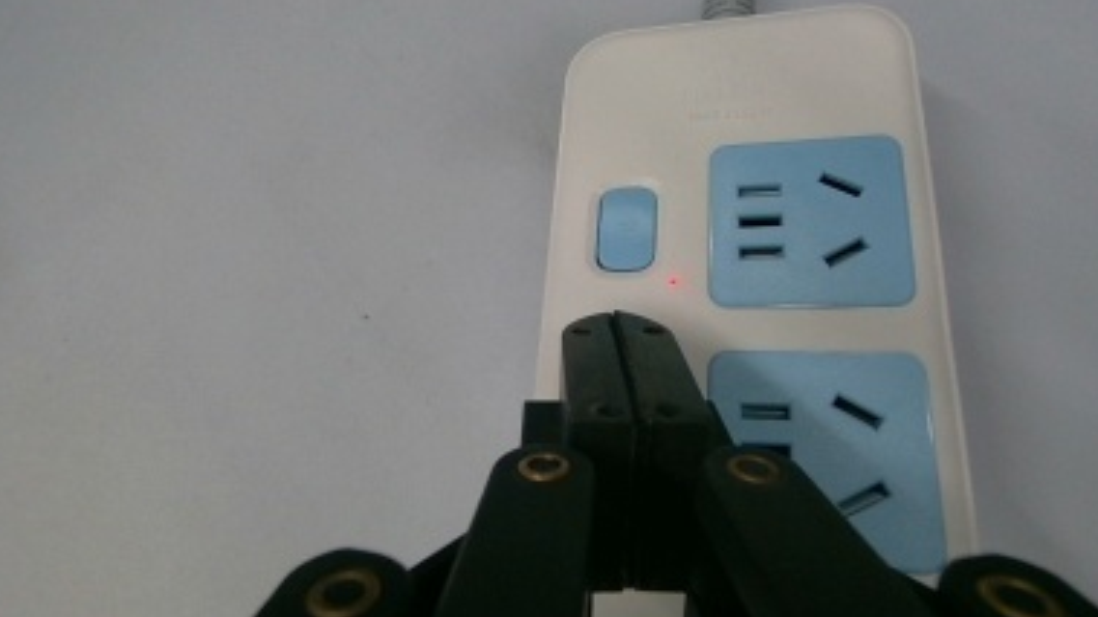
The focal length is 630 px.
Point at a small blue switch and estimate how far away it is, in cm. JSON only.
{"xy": [627, 204], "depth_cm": 12.4}
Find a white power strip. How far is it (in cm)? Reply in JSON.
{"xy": [746, 210], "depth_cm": 11.7}
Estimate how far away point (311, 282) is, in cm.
17.3
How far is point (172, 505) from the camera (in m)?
0.160
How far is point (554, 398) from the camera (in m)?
0.097
